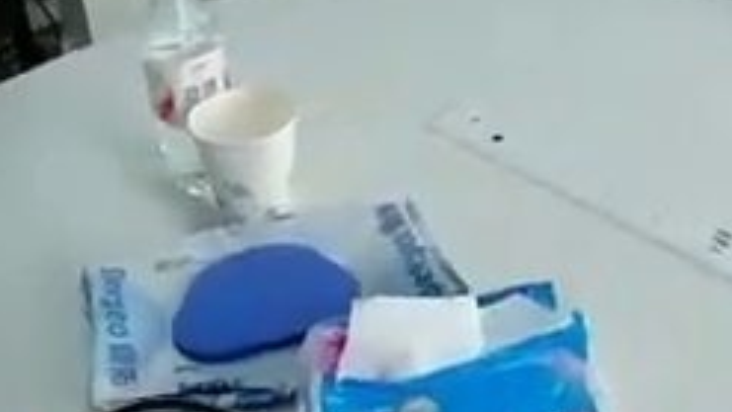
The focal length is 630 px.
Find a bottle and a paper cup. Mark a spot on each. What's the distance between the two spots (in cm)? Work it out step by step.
Bottle: at (188, 66), depth ≈ 40.2 cm
Paper cup: at (226, 123), depth ≈ 41.6 cm
Difference across the image ≈ 4.5 cm
Depth difference = 41.6 − 40.2 = 1.4 cm
Straight-line distance = √(difference across the image² + depth difference²) = √(4.5² + 1.4²) = 4.7 cm
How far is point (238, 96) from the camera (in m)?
0.423
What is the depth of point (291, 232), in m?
0.404
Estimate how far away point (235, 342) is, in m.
0.338
